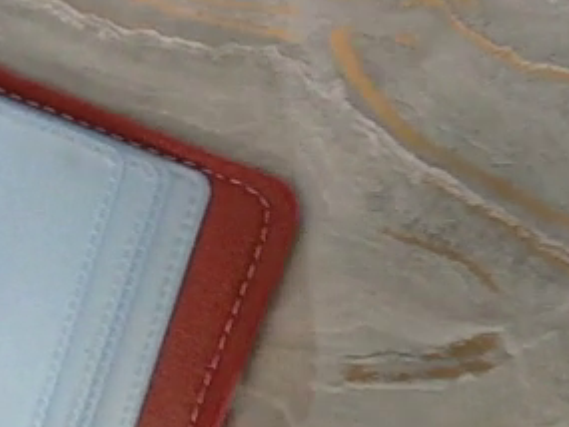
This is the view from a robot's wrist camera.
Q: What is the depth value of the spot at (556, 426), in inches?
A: The spot at (556, 426) sits about 4.3 in away.
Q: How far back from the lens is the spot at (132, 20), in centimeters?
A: It's roughly 12.1 cm from the lens.
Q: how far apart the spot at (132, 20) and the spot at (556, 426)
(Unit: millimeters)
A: They're about 87 mm apart.
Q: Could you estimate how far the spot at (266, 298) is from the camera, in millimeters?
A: I'd say 118 mm.
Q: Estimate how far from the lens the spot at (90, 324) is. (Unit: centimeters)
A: Approximately 12.6 cm.
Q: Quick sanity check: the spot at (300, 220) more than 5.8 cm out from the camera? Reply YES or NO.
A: YES
